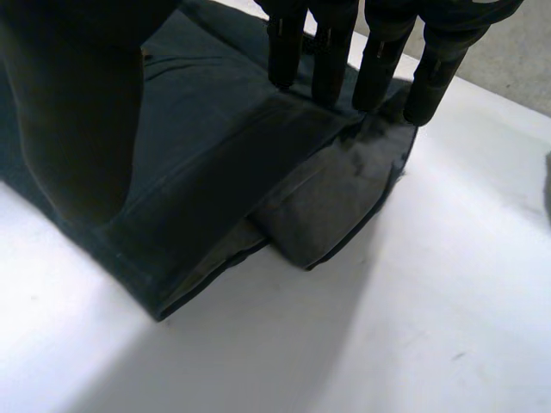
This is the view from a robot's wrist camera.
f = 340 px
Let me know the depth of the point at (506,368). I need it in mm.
Roughly 163 mm
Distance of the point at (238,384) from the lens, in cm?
Roughly 13.4 cm
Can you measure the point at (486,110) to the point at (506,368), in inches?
Roughly 16.8 in
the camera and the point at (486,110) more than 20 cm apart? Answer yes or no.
Yes
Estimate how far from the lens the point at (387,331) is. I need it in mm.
Roughly 162 mm
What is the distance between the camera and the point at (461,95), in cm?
Roughly 50.7 cm
